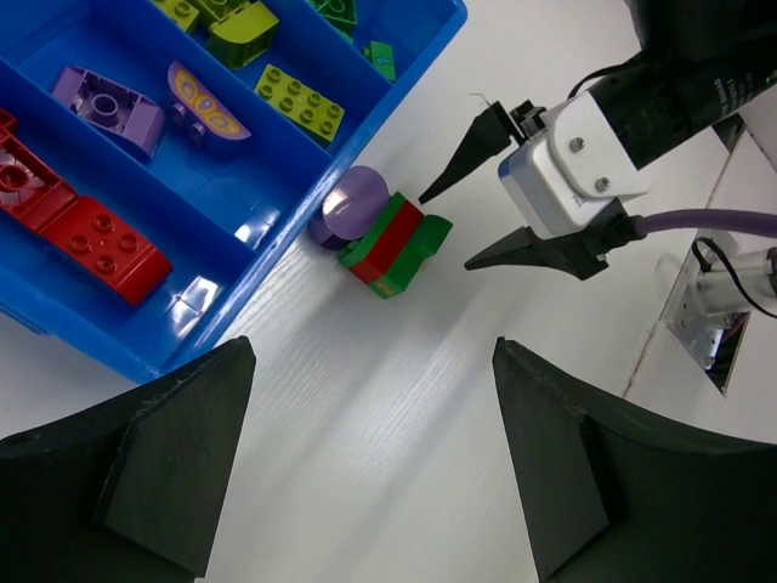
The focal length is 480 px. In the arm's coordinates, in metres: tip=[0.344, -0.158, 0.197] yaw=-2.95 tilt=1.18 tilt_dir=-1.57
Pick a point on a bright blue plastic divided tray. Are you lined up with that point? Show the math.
Bright blue plastic divided tray: pixel (238, 203)
Where the gripper would land if lowered straight down: (261, 390)
Gap right in the picture: about -0.025 m
Gap up in the picture: about 0.126 m
Picture right, in the arm's axes = (cos(yaw), sin(yaw)) = (cos(-2.95), sin(-2.95)) = (-0.982, -0.190)
Picture up, in the arm's axes = (-sin(yaw), cos(yaw)) = (0.190, -0.982)
Move = gap right * picture right + gap up * picture up = -0.025 * (-0.982, -0.190) + 0.126 * (0.190, -0.982) = (0.048, -0.119) m
Target = tip + move = (0.344, -0.158) + (0.048, -0.119) = (0.392, -0.277) m
Distance to move = sqrt(0.048^2 + (-0.119)^2) = 0.128 m
Lined up (within 0.02 m)? 0.128 >= 0.02, so no
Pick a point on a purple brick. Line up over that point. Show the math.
Purple brick: pixel (117, 109)
Where the gripper would land if lowered straight down: (261, 390)
Gap right in the picture: about -0.102 m
Gap up in the picture: about 0.161 m
Picture right, in the arm's axes = (cos(yaw), sin(yaw)) = (cos(-2.95), sin(-2.95)) = (-0.982, -0.190)
Picture up, in the arm's axes = (-sin(yaw), cos(yaw)) = (0.190, -0.982)
Move = gap right * picture right + gap up * picture up = -0.102 * (-0.982, -0.190) + 0.161 * (0.190, -0.982) = (0.131, -0.139) m
Target = tip + move = (0.344, -0.158) + (0.131, -0.139) = (0.475, -0.297) m
Distance to move = sqrt(0.131^2 + (-0.139)^2) = 0.191 m
Lined up before moving (within 0.02 m)? 0.191 >= 0.02, so no
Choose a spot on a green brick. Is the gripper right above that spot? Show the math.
Green brick: pixel (319, 115)
Where the gripper would land if lowered straight down: (261, 390)
Gap right in the picture: about 0.024 m
Gap up in the picture: about 0.196 m
Picture right, in the arm's axes = (cos(yaw), sin(yaw)) = (cos(-2.95), sin(-2.95)) = (-0.982, -0.190)
Picture up, in the arm's axes = (-sin(yaw), cos(yaw)) = (0.190, -0.982)
Move = gap right * picture right + gap up * picture up = 0.024 * (-0.982, -0.190) + 0.196 * (0.190, -0.982) = (0.014, -0.197) m
Target = tip + move = (0.344, -0.158) + (0.014, -0.197) = (0.358, -0.355) m
Distance to move = sqrt(0.014^2 + (-0.197)^2) = 0.197 m
Lined up (within 0.02 m)? 0.197 >= 0.02, so no
